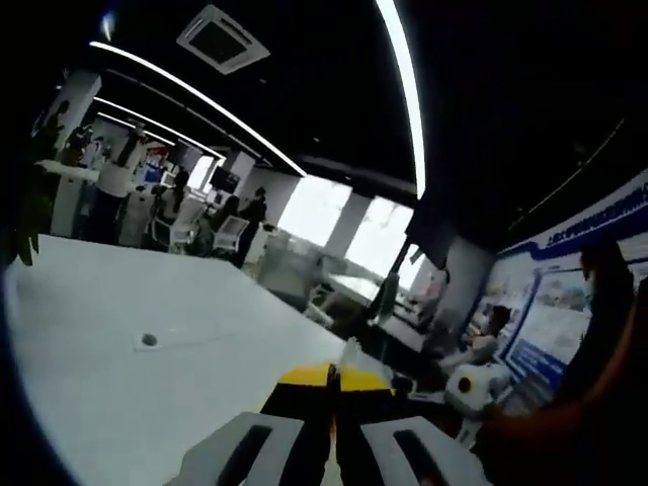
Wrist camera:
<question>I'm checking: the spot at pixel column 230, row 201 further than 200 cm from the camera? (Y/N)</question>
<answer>Y</answer>
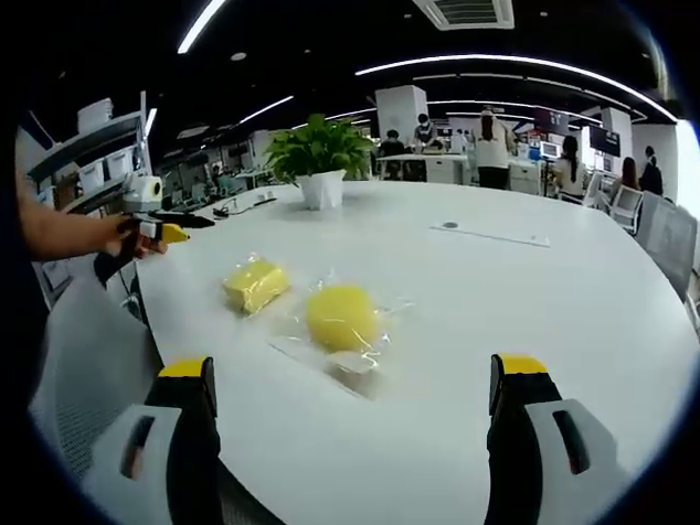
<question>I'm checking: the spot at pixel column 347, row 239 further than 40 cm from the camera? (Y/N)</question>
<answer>Y</answer>
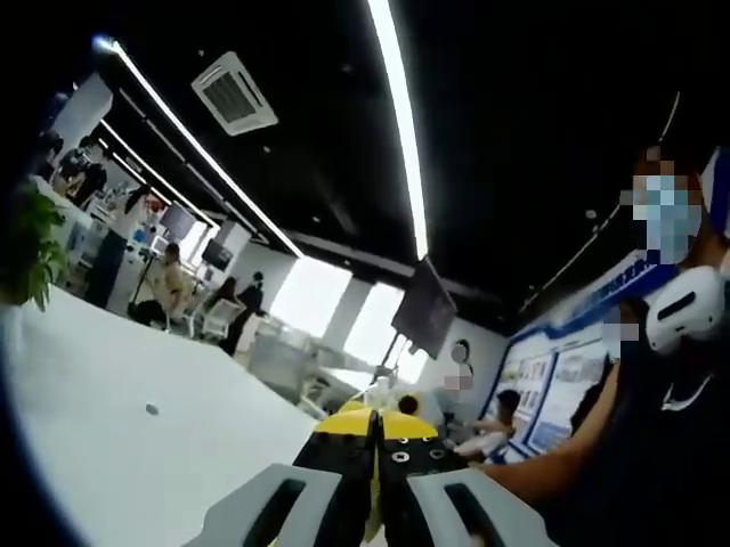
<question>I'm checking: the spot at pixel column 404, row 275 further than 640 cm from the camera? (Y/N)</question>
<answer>N</answer>
